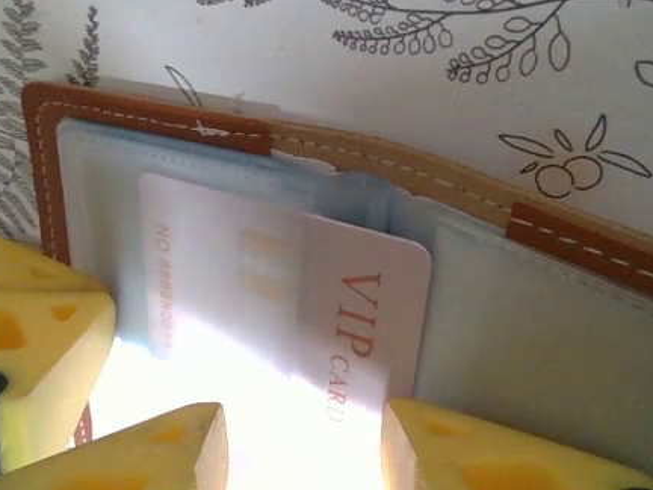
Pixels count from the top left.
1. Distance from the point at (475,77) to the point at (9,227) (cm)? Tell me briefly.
The distance separating the point at (9,227) and the point at (475,77) is roughly 11.8 centimetres.
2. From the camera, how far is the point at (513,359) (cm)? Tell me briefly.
The point at (513,359) sits 8.9 centimetres from the camera.
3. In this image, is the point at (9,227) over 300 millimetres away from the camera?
no
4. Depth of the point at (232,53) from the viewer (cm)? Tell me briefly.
From the viewpoint of this photo, the point at (232,53) is 9.8 centimetres away.
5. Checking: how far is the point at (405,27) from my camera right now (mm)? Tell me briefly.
Along the camera's viewing axis, the point at (405,27) is 85 millimetres out.
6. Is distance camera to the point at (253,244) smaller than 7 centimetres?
no
